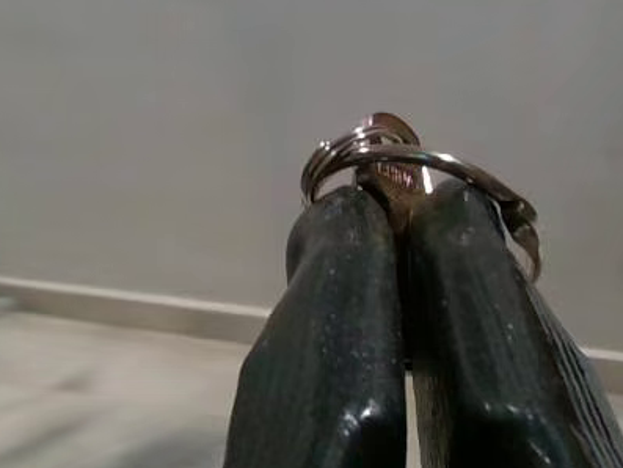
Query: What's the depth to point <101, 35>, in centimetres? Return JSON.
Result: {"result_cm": 93.3}
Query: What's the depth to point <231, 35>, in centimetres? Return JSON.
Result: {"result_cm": 88.5}
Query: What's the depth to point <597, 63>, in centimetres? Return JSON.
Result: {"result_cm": 79.3}
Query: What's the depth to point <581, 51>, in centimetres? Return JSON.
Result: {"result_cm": 79.0}
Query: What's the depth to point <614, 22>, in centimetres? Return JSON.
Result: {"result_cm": 76.9}
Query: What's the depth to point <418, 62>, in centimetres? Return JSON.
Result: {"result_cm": 84.6}
